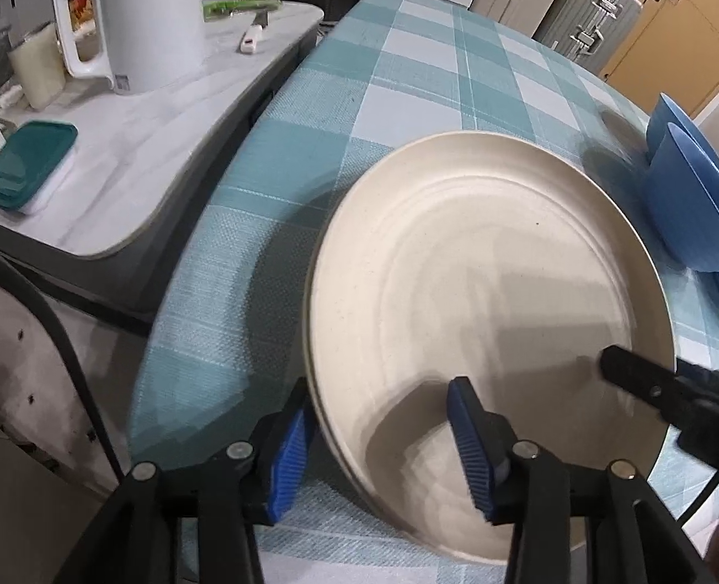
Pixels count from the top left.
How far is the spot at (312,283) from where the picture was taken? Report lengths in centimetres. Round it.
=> I'd say 11 centimetres.
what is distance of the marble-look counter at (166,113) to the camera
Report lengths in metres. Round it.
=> Somewhere near 0.30 metres.
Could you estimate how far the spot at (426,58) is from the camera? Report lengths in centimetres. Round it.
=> The spot at (426,58) sits about 27 centimetres away.
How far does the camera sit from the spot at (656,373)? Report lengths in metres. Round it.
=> 0.10 metres, roughly.
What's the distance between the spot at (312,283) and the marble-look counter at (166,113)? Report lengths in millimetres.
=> About 339 millimetres apart.
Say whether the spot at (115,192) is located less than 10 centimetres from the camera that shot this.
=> no
